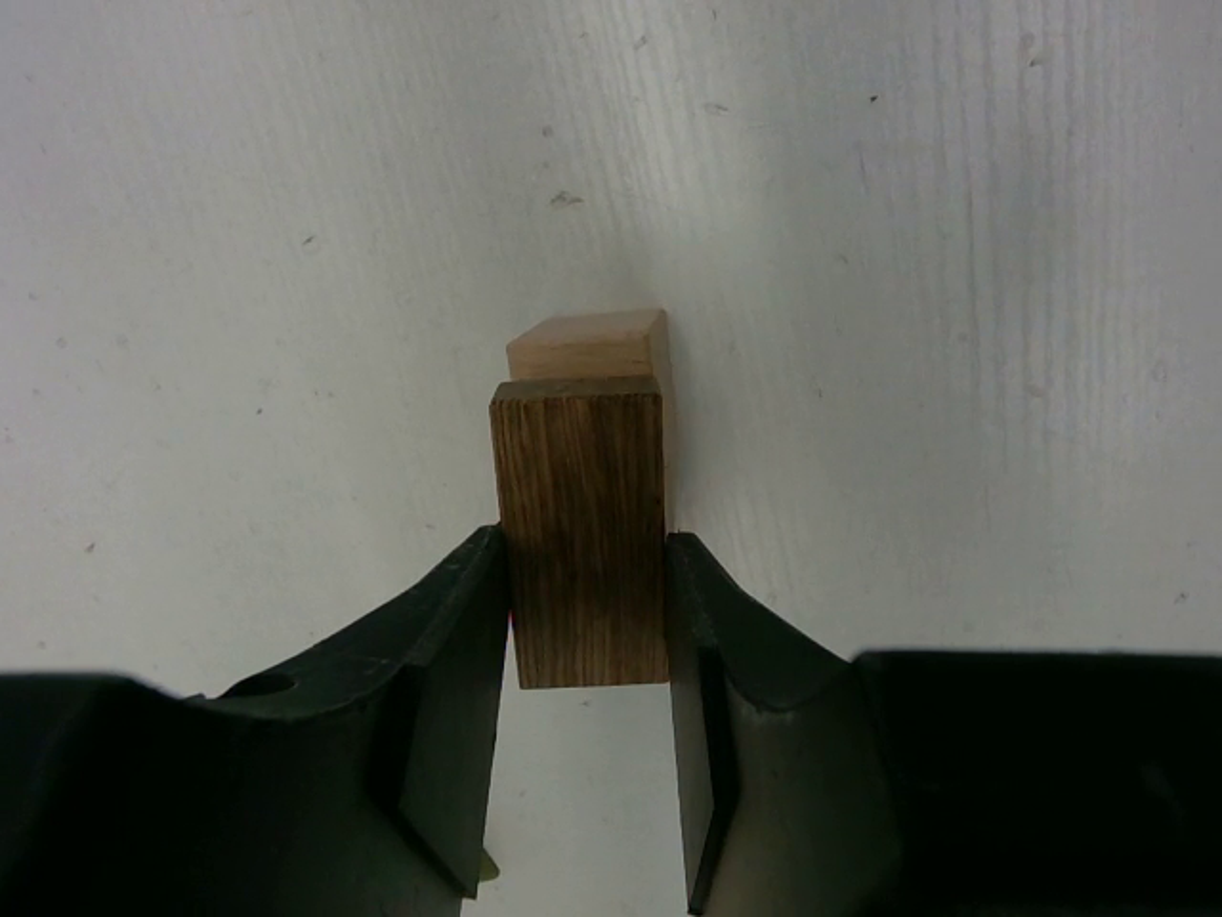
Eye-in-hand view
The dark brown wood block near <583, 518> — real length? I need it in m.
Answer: 0.058 m
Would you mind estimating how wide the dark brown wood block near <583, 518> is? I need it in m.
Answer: 0.028 m
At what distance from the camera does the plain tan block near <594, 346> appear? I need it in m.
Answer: 0.144 m
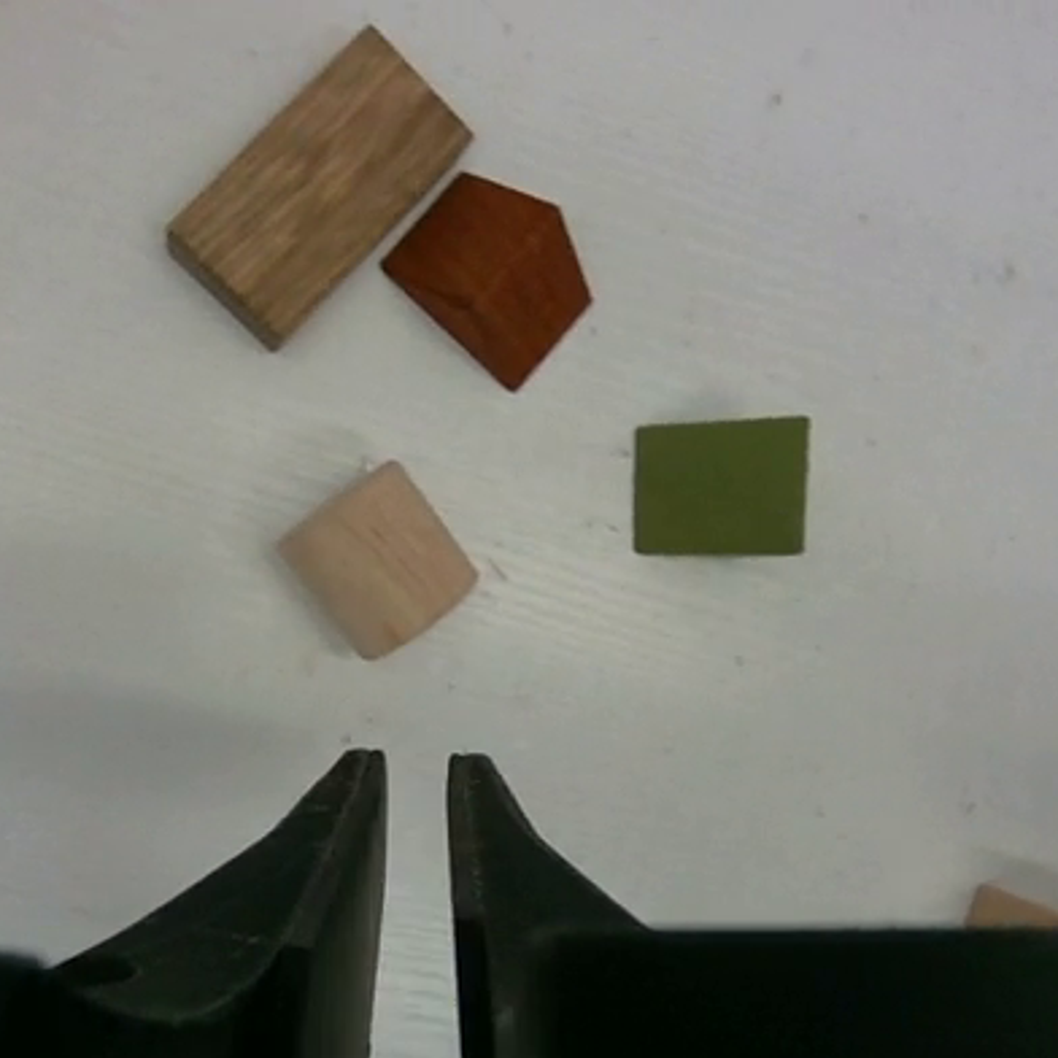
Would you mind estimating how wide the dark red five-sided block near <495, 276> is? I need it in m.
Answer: 0.039 m
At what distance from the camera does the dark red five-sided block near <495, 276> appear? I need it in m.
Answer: 0.208 m
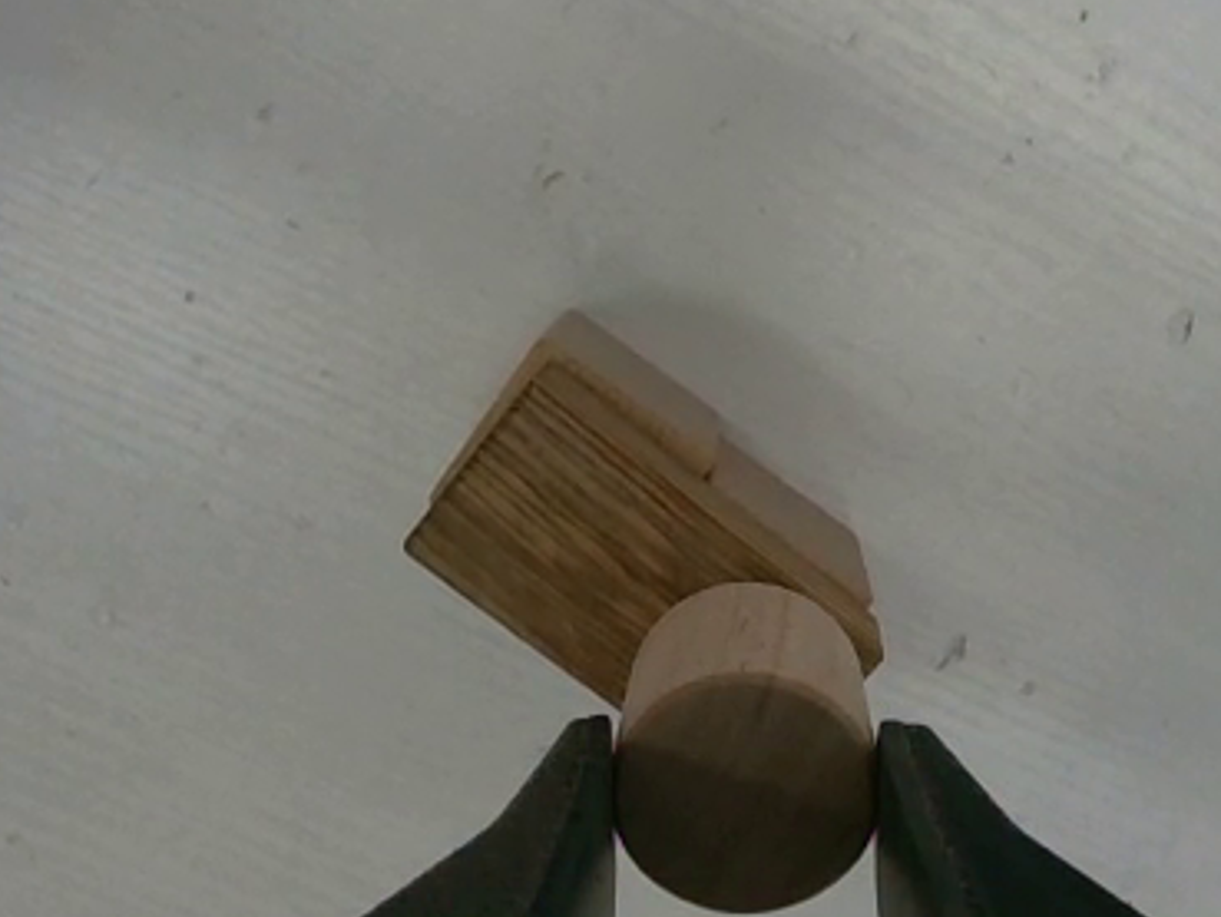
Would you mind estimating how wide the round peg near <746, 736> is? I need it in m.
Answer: 0.027 m
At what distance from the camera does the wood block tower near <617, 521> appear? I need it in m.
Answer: 0.168 m
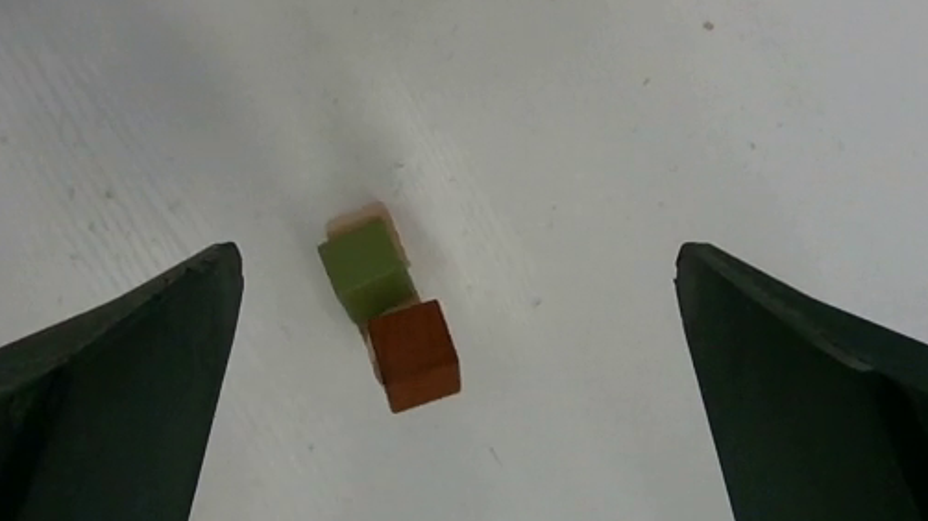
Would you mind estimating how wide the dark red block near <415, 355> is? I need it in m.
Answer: 0.029 m
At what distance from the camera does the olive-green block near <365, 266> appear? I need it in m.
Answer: 0.287 m
